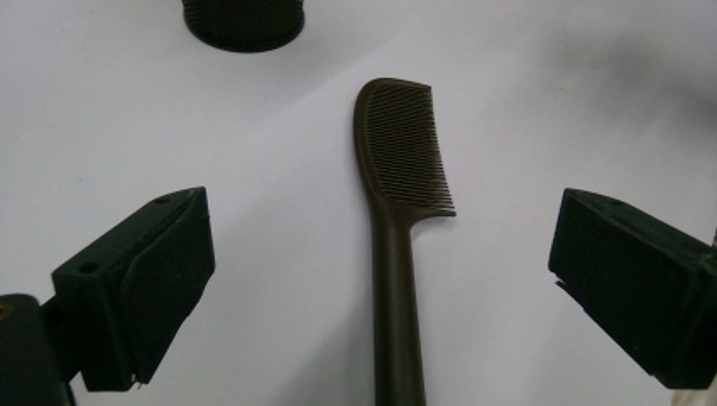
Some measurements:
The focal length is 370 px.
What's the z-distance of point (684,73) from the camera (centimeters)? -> 30.9 cm
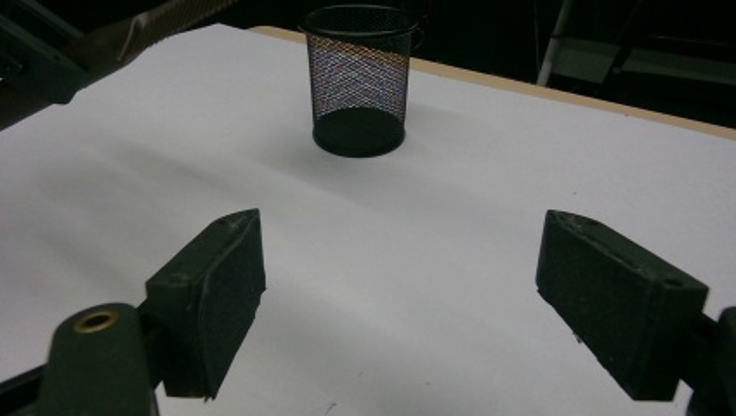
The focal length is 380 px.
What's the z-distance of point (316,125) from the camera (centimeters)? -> 31.6 cm
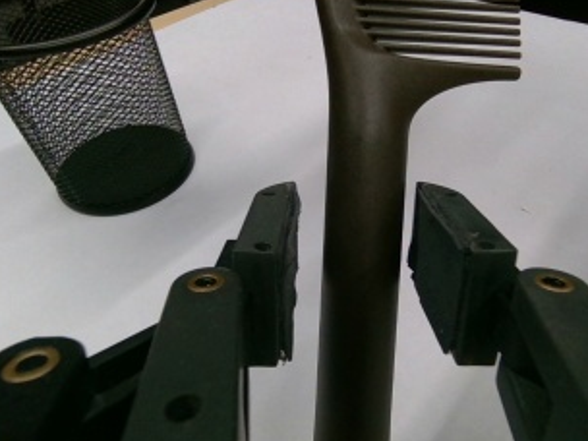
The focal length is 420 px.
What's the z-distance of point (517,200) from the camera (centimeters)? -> 22.6 cm
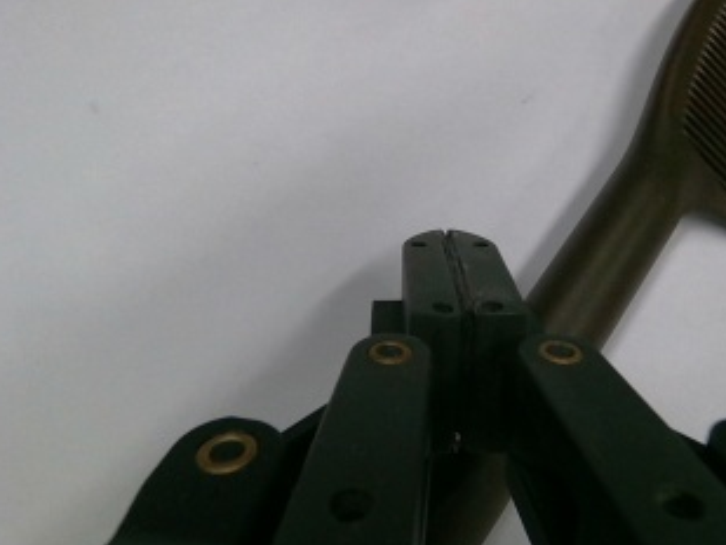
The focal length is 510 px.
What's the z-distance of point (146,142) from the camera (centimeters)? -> 12.9 cm
